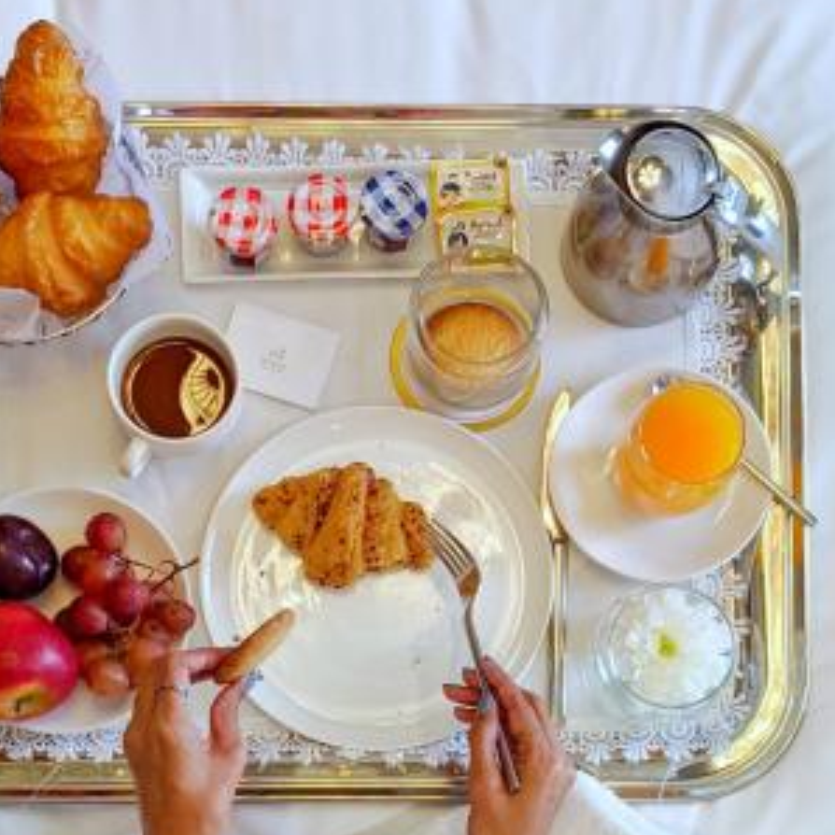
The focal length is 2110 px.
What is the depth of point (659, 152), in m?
1.23
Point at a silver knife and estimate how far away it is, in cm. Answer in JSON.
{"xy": [556, 561], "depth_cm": 128.0}
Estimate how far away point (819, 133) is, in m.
1.33
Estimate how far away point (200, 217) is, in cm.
130.3
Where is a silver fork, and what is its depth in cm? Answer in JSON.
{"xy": [469, 598], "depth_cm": 125.6}
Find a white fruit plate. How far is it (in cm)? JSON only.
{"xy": [57, 595], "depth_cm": 126.2}
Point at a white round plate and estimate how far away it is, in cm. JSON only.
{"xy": [382, 615], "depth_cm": 126.7}
